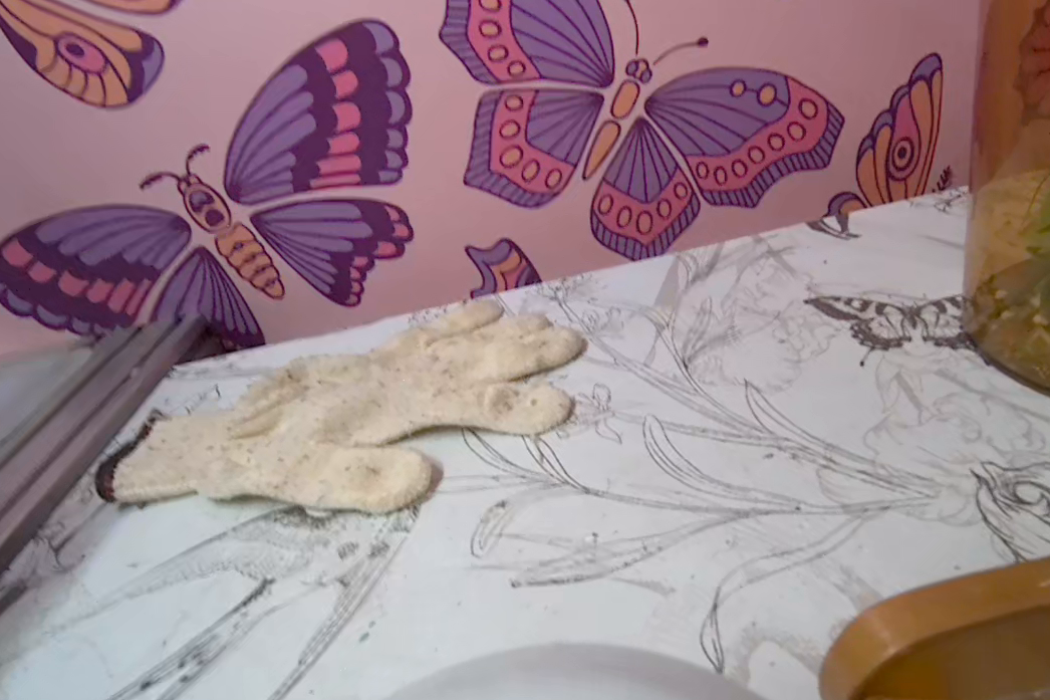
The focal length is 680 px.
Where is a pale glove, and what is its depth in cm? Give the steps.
Location: (297, 444)
Edge pixels: (143, 501), (563, 364)
Size in the image = sqrt((563 - 143)^2 + (501 - 364)^2) = 442 px
Physical size ≈ 19.5 cm
Depth = focal length * physical size / size in the image = 680 * 19.5 / 442 = 30.0 cm
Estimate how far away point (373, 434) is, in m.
0.301
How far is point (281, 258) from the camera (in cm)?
48.2
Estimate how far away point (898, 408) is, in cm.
25.5
